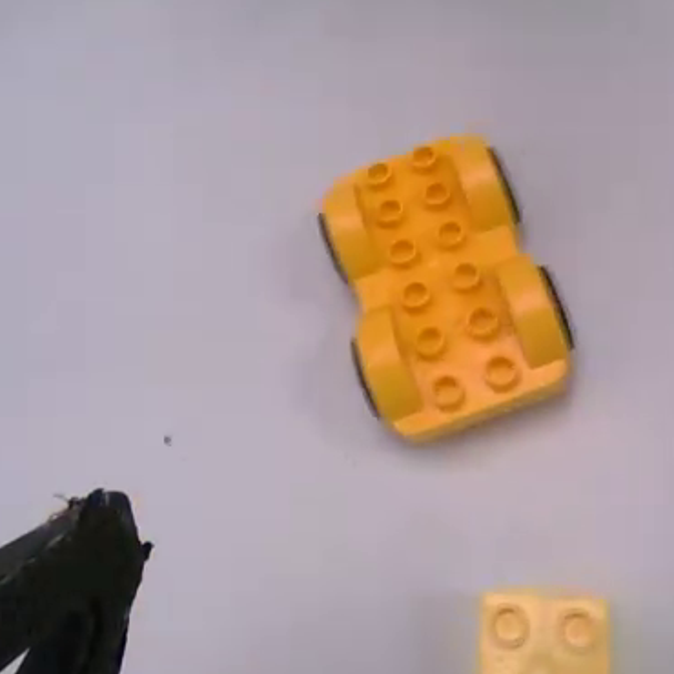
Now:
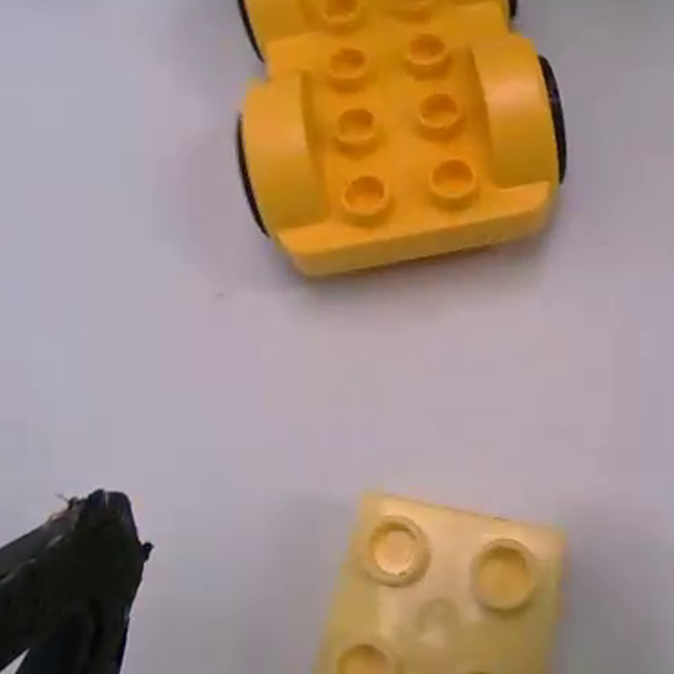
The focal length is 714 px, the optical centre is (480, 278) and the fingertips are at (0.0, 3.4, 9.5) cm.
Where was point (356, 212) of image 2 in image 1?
[441, 402]
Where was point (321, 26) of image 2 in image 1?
[391, 265]
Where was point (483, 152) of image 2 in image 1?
[516, 345]
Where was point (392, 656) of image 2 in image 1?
out of view
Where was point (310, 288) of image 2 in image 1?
[413, 448]
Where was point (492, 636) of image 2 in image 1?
[575, 668]
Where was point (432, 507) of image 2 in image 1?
[525, 594]
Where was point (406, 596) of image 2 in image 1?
[520, 652]
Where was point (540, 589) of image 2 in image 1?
[599, 634]
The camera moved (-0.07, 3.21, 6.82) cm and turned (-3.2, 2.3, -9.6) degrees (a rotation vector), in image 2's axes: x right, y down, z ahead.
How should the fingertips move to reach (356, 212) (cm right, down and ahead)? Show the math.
In image 1: (441, 402)
Lens distortion: small
With the camera's turn undone = (441, 402) rotated by (3.2, -2.3, 9.6) degrees = (396, 351)
Shift in y = 351 - 212 = 139 px
Pixels from centre = 351 - 278 = 73 px
Depth = (focal length * move down - pixels from centre * move ahead) / shift = (714 * 3.21 - 73 * 6.82) / 139 = (2291.94 - 497.86) / 139 = 1794.08 / 139 = 12.9 cm
Right of the camera = (x - centre x) * depth / focal length = (356 - 480) * 12.9 / 714 = -2.2 cm
Down from the camera = (y - centre y) * depth / focal length = (212 - 278) * 12.9 / 714 = -1.2 cm
From the fingertips = (right, down, depth) - fingertips = (-2.2, -1.2, 12.9) - (0.0, 3.4, 9.5) = (-2.2, -4.6, 3.4) cm
Is that point where the fingertips would close? no
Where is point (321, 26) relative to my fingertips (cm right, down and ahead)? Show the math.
In image 1: (391, 265)
Lens distortion: small
With the camera's turn undone = (391, 265) rotated by (3.2, -2.3, 9.6) degrees = (368, 208)
Shift in y = 208 - 26 = 182 px
Pixels from centre = 208 - 278 = -70 px
Depth = (focal length * move down - pixels from centre * move ahead) / shift = (714 * 3.21 - (-70) * 6.82) / 182 = (2291.94 - (-477.4)) / 182 = 2769.34 / 182 = 15.2 cm
Right of the camera = (x - centre x) * depth / focal length = (321 - 480) * 15.2 / 714 = -3.4 cm
Down from the camera = (y - centre y) * depth / focal length = (26 - 278) * 15.2 / 714 = -5.4 cm
From the fingertips = (right, down, depth) - fingertips = (-3.4, -5.4, 15.2) - (0.0, 3.4, 9.5) = (-3.4, -8.8, 5.7) cm
Is that point where the fingertips would close? no
